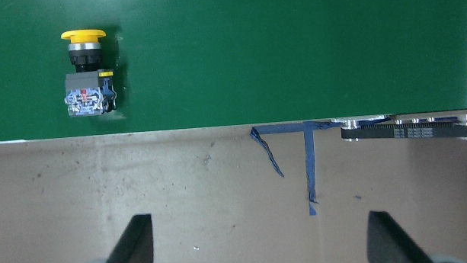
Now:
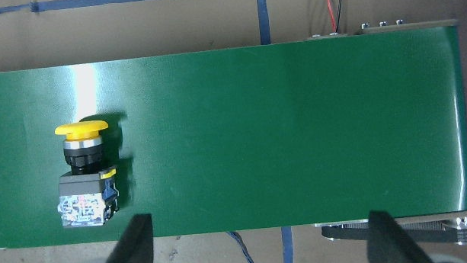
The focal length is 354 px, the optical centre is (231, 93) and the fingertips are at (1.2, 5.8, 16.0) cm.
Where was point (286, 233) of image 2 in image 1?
[309, 142]
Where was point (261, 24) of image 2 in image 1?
out of view
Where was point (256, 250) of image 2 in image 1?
[281, 157]
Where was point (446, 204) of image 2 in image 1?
[456, 102]
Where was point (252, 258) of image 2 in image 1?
[278, 164]
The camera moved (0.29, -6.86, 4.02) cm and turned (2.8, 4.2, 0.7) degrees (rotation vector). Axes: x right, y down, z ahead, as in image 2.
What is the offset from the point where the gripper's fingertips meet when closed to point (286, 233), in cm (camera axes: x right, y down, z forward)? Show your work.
Same point in image 1: (309, 142)
Lens distortion: small
Without the rotation = (309, 142) rotated by (-2.8, -4.2, -0.7) degrees = (283, 158)
Disparity in y = 158 − 233 = -75 px
Pixels from centre = 158 − 93 = 65 px
Depth = (focal length × move down − pixels from centre × move ahead) / disparity = (354 × (-6.86) − 65 × 4.02) / (-75) = (-2428.44 − 261.3) / (-75) = -2689.74 / (-75) = 35.9 cm
Right of the camera = (x − centre x) × depth / focal length = (286 − 231) × 35.9 / 354 = 5.6 cm
Down from the camera = (y − centre y) × depth / focal length = (233 − 93) × 35.9 / 354 = 14.2 cm
From the fingertips = (right, down, depth) − fingertips = (5.6, 14.2, 35.9) − (1.2, 5.8, 16.0) = (4.4, 8.4, 19.9) cm
Between the fingers? no
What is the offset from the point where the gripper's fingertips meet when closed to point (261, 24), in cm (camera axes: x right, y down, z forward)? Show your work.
Same point in image 1: out of view, so can't triangulate
Depth ≈ 36.0 cm
Right of the camera = (x − centre x) × depth / focal length = (261 − 231) × 36.0 / 354 = 3.1 cm
Down from the camera = (y − centre y) × depth / focal length = (24 − 93) × 36.0 / 354 = -7.0 cm
From the fingertips = (right, down, depth) − fingertips = (3.1, -7.0, 36.0) − (1.2, 5.8, 16.0) = (1.9, -12.8, 20.0) cm
Between the fingers? no
